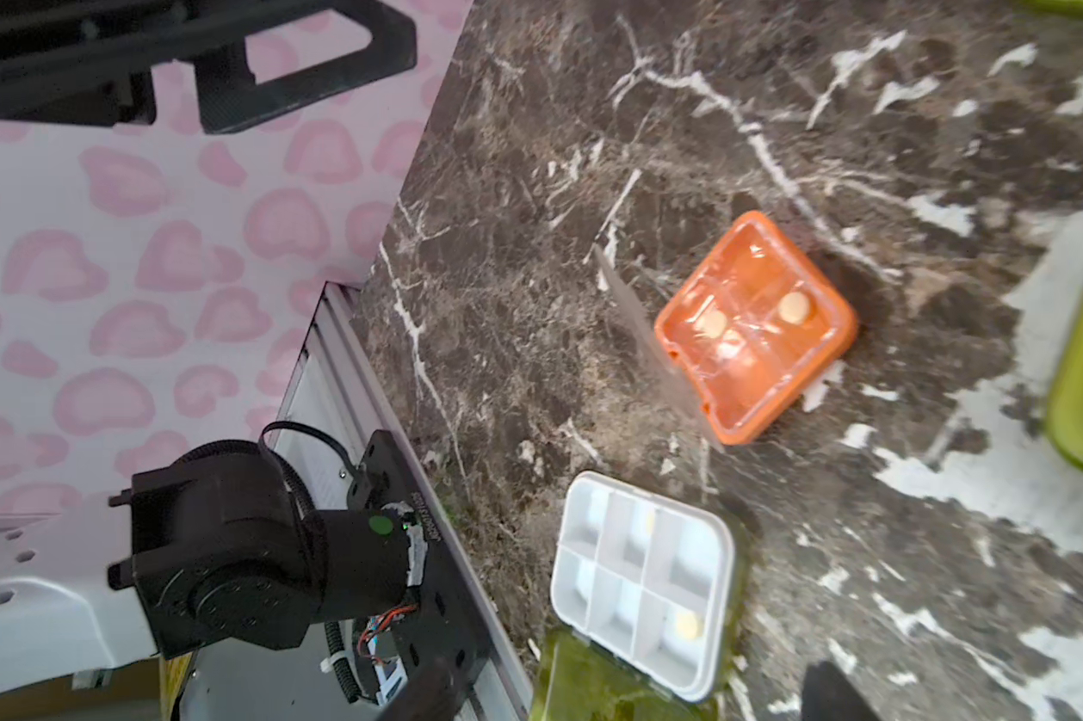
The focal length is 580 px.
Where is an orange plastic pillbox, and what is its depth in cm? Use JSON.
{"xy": [756, 323], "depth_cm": 22.7}
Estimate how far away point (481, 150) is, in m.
0.421
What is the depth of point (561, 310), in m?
0.330
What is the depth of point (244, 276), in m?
0.548
